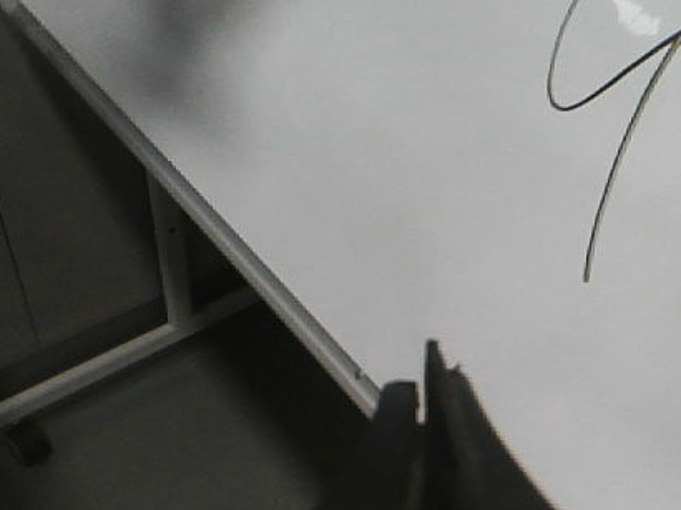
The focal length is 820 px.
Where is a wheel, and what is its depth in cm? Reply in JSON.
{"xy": [27, 442], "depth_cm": 118.7}
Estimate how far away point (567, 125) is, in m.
0.424
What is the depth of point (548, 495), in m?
0.414
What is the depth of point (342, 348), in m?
0.508
